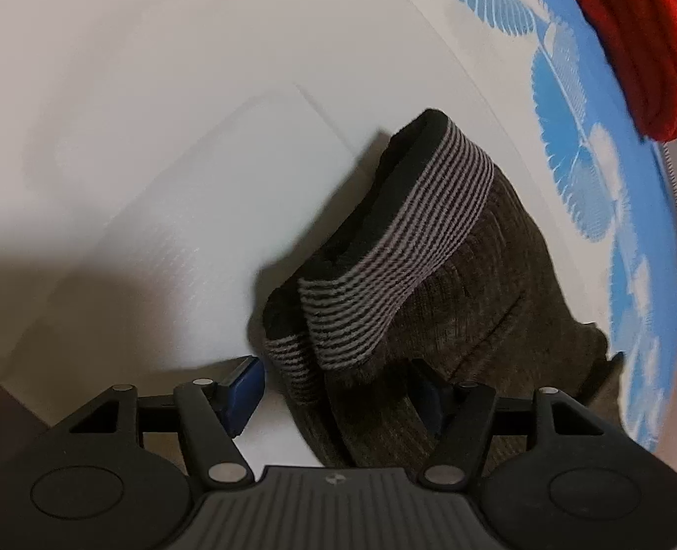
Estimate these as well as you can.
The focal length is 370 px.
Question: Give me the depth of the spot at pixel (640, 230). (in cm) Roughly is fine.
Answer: The depth is 56 centimetres.

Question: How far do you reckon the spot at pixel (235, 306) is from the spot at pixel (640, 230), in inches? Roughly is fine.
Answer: Just about 30 inches.

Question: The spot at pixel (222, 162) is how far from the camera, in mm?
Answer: It's about 155 millimetres away.

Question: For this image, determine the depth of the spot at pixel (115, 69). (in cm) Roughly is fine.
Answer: I'd say 12 centimetres.

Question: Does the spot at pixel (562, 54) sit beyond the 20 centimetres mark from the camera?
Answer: Yes.

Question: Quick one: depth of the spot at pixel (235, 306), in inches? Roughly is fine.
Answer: Roughly 6 inches.

